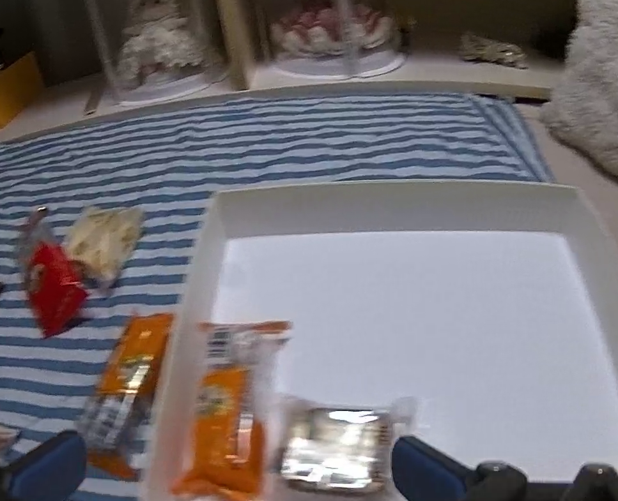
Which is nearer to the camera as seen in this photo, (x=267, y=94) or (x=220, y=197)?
(x=220, y=197)

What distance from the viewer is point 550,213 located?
38.7cm

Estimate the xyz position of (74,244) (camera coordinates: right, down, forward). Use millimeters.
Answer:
(-214, -11, 401)

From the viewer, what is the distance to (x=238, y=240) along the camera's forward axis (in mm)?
418

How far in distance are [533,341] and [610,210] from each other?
0.235 m

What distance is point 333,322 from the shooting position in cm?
34.6

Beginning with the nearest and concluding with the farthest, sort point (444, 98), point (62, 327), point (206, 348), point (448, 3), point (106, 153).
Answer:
1. point (206, 348)
2. point (62, 327)
3. point (106, 153)
4. point (444, 98)
5. point (448, 3)

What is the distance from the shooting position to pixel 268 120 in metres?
0.553

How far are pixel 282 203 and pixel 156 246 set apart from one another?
121mm

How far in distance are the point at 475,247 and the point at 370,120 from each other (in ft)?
0.715

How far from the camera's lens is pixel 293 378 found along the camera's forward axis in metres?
0.314

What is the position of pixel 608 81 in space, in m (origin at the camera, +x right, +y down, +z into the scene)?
(0.343, -0.204, 0.438)

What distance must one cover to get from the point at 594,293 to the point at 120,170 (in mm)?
487

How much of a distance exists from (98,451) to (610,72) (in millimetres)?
610

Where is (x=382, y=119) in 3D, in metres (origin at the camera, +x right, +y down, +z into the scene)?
(0.088, -0.155, 0.540)

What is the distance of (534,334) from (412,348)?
0.098 metres

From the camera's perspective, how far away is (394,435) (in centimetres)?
25.0

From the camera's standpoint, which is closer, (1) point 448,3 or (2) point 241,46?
(2) point 241,46

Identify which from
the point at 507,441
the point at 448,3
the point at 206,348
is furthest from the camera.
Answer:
the point at 448,3

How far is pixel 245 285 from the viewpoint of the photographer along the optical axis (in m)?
0.379

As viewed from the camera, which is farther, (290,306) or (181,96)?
(181,96)

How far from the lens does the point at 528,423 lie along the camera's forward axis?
0.276m

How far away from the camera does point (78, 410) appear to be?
0.985 feet
